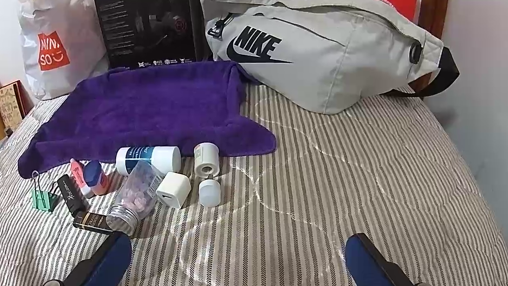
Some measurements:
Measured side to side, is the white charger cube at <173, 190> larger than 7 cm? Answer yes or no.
No
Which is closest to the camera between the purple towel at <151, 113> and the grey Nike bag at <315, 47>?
The grey Nike bag
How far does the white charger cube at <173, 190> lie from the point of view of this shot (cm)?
About 25.2 cm
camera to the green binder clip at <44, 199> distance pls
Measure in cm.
About 26.0 cm
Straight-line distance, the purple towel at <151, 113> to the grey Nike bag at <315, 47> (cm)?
About 27.1 cm
